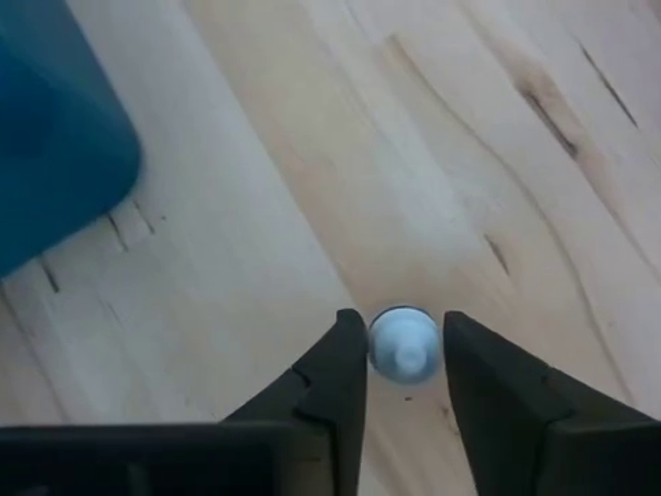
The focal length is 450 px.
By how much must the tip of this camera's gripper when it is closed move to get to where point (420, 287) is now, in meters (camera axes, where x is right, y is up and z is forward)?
(0.009, 0.007, 0.026)

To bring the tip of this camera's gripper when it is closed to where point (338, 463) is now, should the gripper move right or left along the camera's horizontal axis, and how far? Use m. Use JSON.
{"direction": "left", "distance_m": 0.017}

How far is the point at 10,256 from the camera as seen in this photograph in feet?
0.45

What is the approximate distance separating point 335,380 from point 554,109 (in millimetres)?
112

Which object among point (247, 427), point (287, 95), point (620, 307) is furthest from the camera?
point (287, 95)

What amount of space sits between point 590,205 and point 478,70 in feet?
0.18

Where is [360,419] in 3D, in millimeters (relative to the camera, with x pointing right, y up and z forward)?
(6, -33, 86)

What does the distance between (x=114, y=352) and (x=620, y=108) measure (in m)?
0.17

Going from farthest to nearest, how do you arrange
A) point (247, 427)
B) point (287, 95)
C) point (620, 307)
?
point (287, 95) > point (620, 307) > point (247, 427)

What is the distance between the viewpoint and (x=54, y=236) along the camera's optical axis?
14.2 centimetres

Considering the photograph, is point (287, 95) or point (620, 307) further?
point (287, 95)

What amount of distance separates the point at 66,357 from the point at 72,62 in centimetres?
8.9

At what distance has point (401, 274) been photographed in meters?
0.14

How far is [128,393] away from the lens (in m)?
0.14

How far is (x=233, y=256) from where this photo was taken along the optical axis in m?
0.14

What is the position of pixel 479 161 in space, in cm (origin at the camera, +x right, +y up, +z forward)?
(4.6, 2.6, 13.4)

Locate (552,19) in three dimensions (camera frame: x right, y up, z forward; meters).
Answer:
(0.070, 0.072, 0.135)

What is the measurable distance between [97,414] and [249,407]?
4.19 inches

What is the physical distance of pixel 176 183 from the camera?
0.15m

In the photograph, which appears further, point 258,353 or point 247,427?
point 258,353

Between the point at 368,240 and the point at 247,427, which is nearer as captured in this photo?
the point at 247,427

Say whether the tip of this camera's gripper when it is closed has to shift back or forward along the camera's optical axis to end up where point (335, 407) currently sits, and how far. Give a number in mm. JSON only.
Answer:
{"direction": "back", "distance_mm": 46}

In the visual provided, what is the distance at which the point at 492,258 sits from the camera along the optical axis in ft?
0.43

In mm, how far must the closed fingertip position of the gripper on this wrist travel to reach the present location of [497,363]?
35

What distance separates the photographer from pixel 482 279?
0.13 metres

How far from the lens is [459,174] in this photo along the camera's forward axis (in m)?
0.14

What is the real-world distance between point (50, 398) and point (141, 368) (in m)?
0.03
